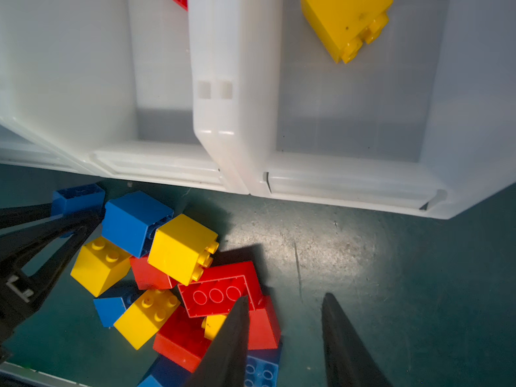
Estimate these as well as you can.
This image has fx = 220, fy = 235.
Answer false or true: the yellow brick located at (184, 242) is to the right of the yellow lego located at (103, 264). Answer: true
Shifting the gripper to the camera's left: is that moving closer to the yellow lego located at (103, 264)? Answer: yes
